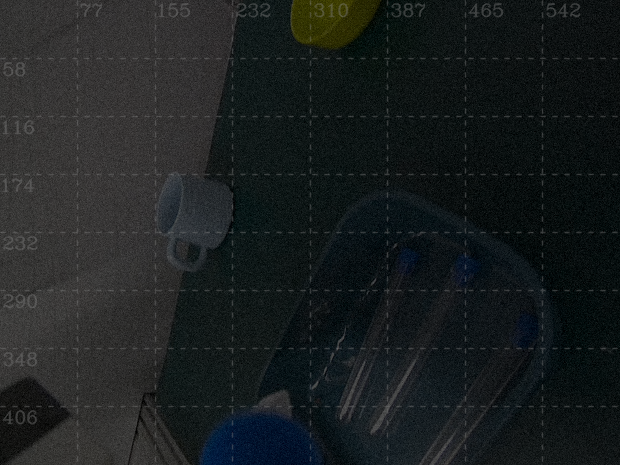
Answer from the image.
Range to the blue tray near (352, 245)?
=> That's 32.6 centimeters.
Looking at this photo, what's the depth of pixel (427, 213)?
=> Looks like 26.5 centimeters.
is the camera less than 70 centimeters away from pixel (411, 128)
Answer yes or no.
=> Yes
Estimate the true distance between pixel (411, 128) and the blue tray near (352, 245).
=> Roughly 12.0 centimeters in a straight line.
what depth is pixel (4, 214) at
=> About 47.6 centimeters.
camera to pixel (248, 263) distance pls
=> I'd say 49.9 centimeters.
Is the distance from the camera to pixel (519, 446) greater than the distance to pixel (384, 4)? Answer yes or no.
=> No
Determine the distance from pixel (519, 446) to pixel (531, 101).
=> They're about 22.1 centimeters apart.
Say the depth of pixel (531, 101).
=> Roughly 30.2 centimeters from the viewpoint.
